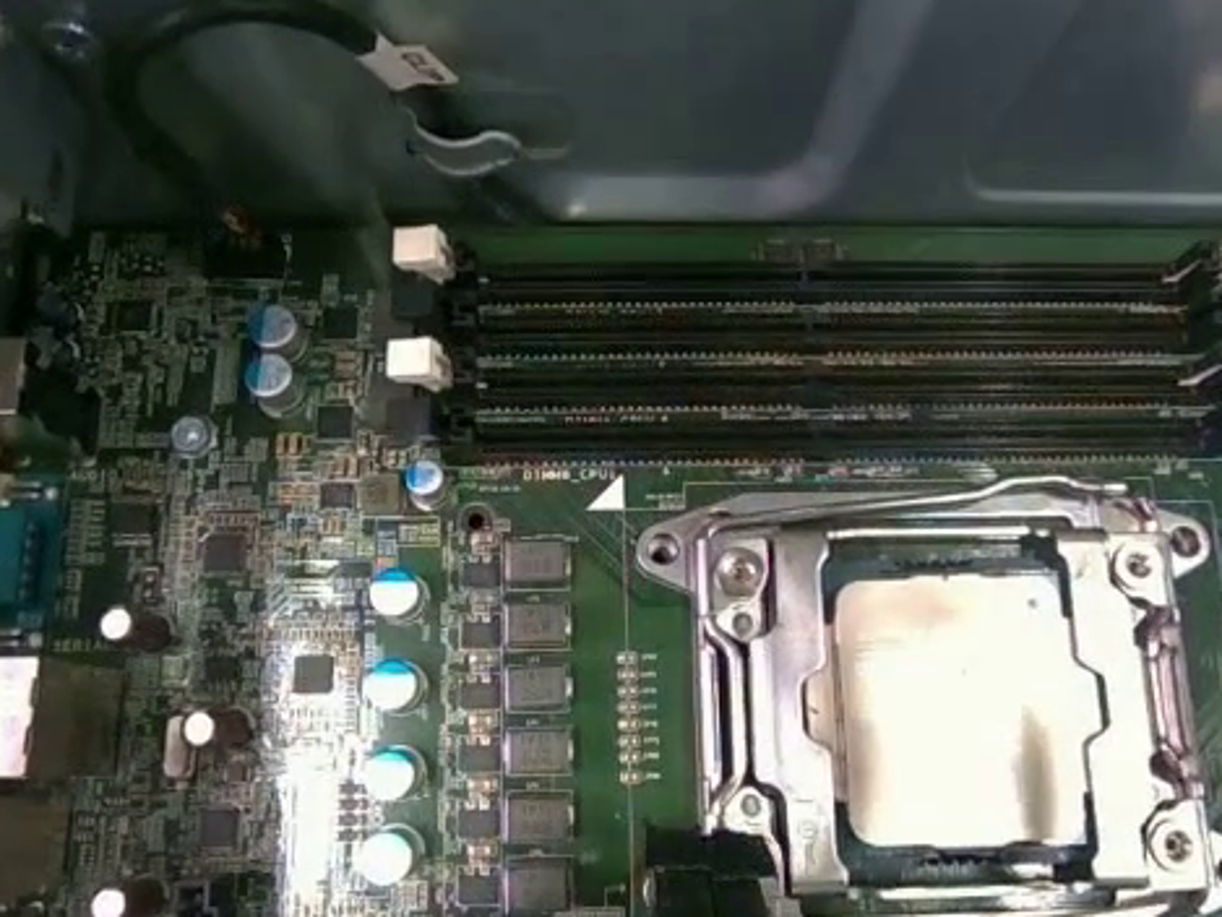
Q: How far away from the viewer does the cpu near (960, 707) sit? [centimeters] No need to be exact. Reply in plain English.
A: The cpu near (960, 707) sits 17 cm from the camera.
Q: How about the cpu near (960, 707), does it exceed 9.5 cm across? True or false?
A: False
